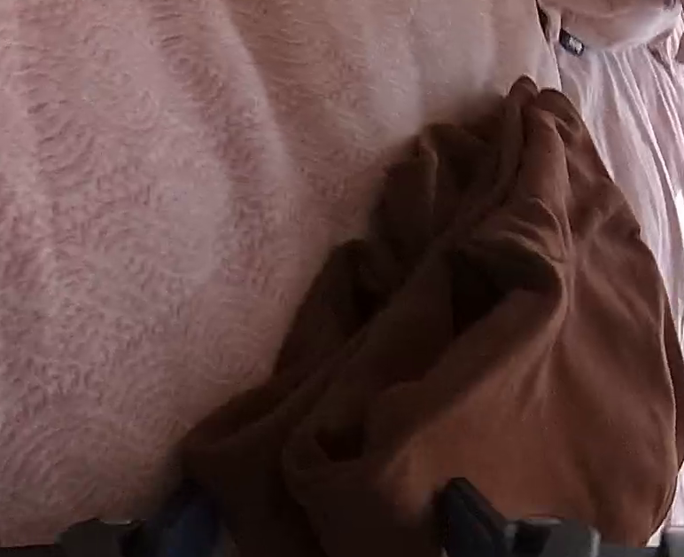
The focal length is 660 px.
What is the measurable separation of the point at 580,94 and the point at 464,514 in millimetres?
360

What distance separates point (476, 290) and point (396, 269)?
2.7 centimetres

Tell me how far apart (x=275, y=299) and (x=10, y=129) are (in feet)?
0.243

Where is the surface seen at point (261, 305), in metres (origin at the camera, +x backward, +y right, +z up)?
(-0.150, -0.018, -0.006)

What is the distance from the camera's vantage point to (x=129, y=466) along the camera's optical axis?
0.384ft

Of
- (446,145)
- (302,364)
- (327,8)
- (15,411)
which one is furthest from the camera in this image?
(446,145)

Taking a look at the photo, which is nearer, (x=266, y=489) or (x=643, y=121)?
(x=266, y=489)

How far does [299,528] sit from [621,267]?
0.480 ft

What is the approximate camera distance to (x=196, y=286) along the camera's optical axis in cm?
13.4

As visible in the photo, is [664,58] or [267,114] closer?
[267,114]

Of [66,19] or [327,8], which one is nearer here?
[66,19]

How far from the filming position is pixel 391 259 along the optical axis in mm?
184

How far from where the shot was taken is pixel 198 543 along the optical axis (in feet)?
0.346

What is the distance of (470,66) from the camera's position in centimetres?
25.3

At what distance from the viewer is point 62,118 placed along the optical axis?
0.368ft

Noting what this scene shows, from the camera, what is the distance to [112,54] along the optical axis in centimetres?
12.4

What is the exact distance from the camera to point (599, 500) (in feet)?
0.588

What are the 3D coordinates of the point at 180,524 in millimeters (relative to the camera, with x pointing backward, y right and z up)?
(-98, -26, -39)

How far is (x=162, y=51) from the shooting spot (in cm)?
13.7

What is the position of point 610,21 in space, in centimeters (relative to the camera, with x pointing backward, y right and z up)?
(-37.4, 17.0, 16.6)

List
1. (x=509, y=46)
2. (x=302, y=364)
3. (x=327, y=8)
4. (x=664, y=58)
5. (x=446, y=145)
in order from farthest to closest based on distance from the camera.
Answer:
(x=664, y=58), (x=509, y=46), (x=446, y=145), (x=327, y=8), (x=302, y=364)

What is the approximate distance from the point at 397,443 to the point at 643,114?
1.742ft

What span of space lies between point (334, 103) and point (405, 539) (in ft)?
0.393
